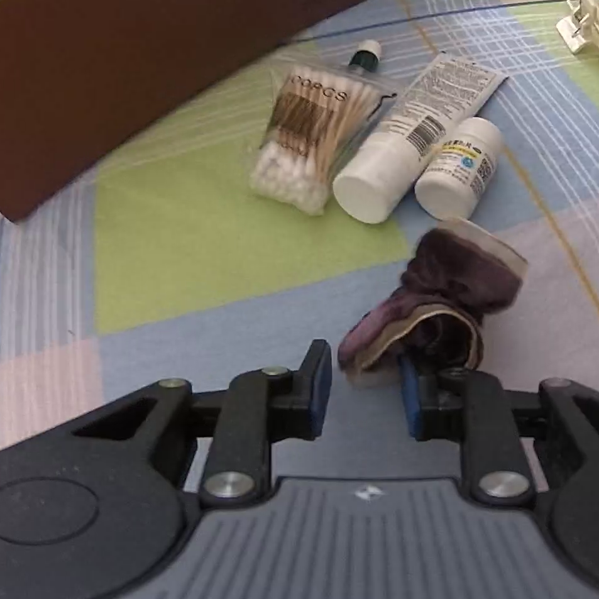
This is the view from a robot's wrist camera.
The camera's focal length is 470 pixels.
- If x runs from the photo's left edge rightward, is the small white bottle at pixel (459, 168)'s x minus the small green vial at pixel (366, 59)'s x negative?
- No.
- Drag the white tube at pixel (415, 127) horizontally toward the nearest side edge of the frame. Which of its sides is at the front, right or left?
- Right.
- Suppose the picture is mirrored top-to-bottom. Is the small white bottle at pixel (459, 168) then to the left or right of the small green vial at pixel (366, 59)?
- Right.
